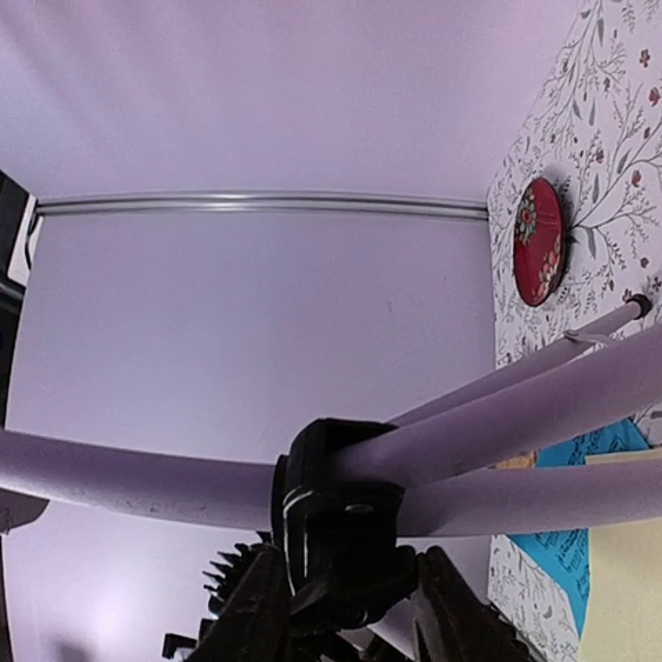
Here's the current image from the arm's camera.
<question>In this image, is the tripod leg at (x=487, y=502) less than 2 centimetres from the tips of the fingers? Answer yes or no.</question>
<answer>no</answer>
